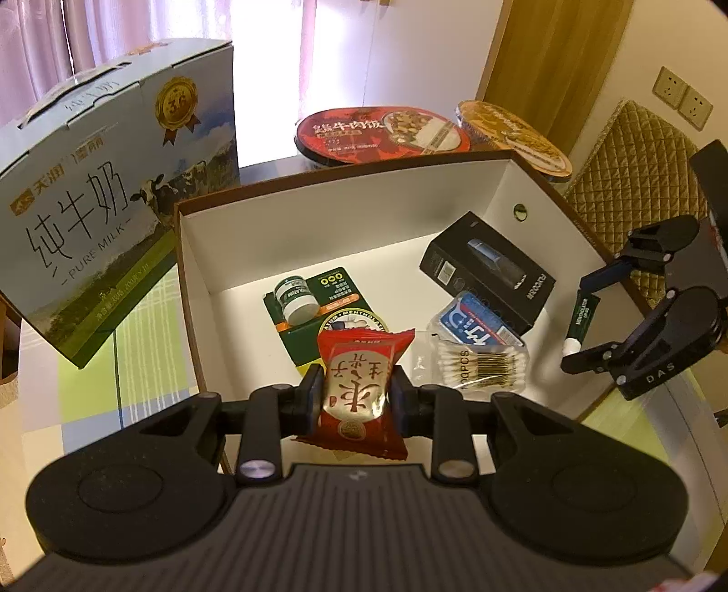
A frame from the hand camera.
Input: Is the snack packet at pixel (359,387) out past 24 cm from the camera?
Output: No.
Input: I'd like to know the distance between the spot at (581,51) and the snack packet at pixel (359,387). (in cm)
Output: Roughly 81.4 cm.
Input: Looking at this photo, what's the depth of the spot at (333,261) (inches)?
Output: Roughly 13.3 in.
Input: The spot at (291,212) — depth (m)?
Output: Roughly 0.265 m.
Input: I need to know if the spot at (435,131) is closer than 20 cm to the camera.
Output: No.
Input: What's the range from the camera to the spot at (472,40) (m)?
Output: Roughly 0.456 m.
